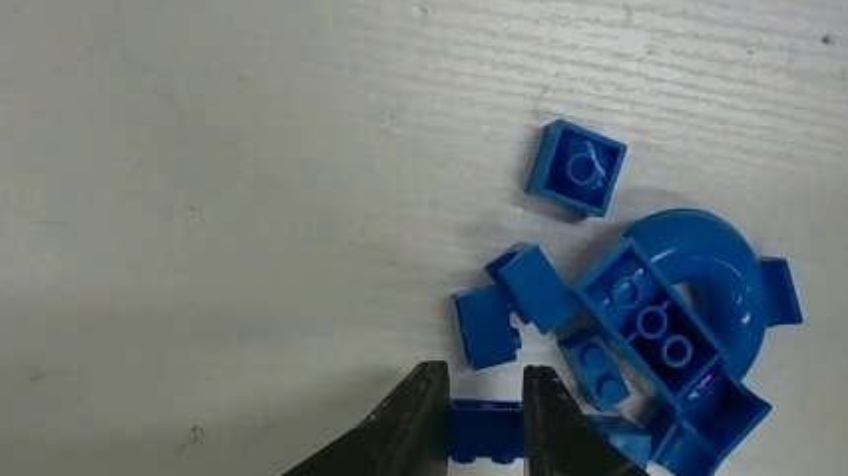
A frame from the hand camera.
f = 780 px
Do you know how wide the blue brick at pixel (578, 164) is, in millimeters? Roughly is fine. 17
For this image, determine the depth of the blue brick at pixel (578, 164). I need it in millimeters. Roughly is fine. 162
